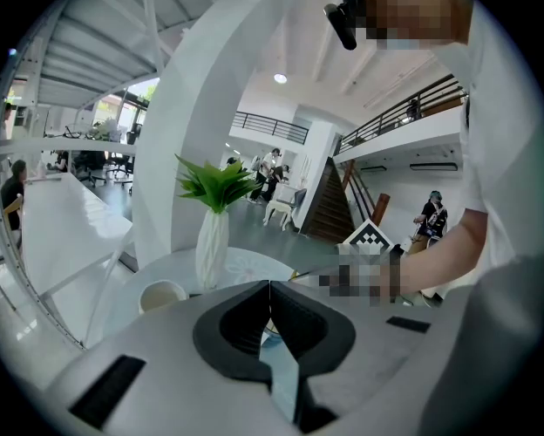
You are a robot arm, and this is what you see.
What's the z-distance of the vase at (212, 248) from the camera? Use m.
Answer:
0.26 m.
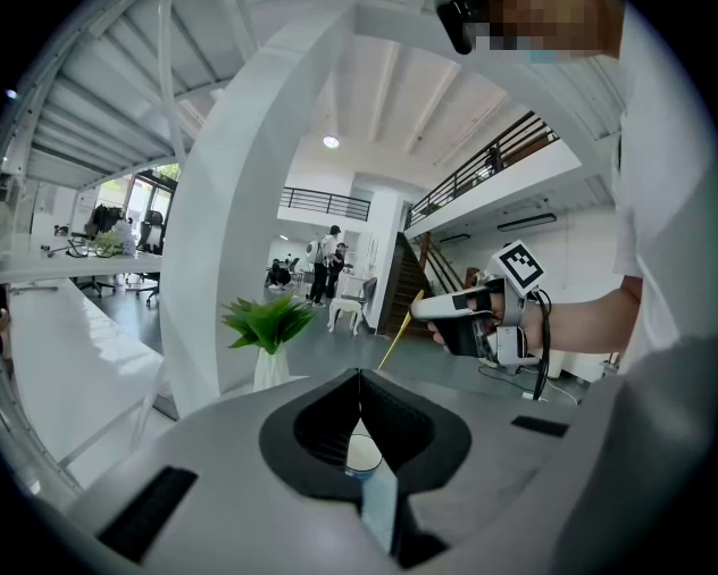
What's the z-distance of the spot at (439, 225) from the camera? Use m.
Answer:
3.65 m.
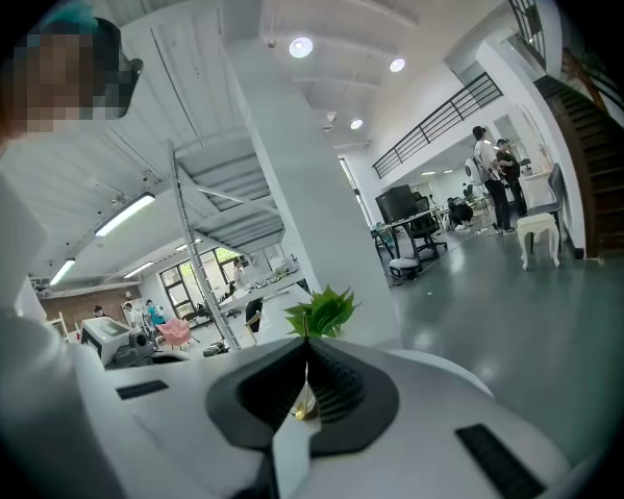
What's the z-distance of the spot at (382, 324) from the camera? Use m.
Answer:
0.53 m.
